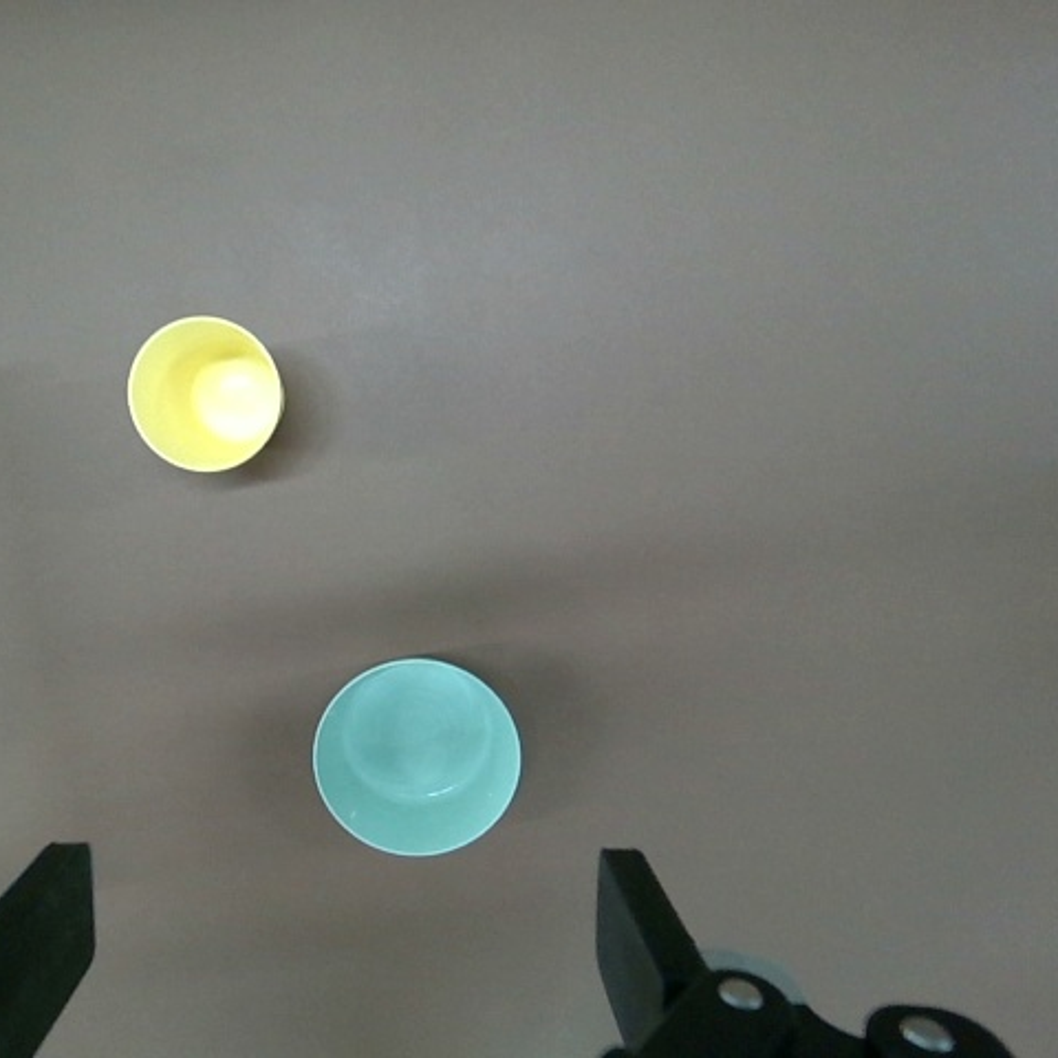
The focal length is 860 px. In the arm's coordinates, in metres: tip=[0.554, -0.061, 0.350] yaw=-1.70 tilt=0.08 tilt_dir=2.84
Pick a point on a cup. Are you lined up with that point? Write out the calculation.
Cup: at (203, 380)
Going straight down, the gripper lands at: (395, 541)
Gap right in the image: about -0.105 m
Gap up in the image: about 0.097 m
Image right, in the arm's axes = (cos(yaw), sin(yaw)) = (cos(-1.70), sin(-1.70)) = (-0.129, -0.992)
Image up, in the arm's axes = (-sin(yaw), cos(yaw)) = (0.992, -0.129)
Move = gap right * image right + gap up * image up = -0.105 * (-0.129, -0.992) + 0.097 * (0.992, -0.129) = (0.110, 0.092) m
New position = tip + move = (0.554, -0.061) + (0.110, 0.092) = (0.664, 0.031) m
Distance to move = sqrt(0.110^2 + 0.092^2) = 0.143 m
Lined up (within 0.02 m)? 0.143 >= 0.02, so no
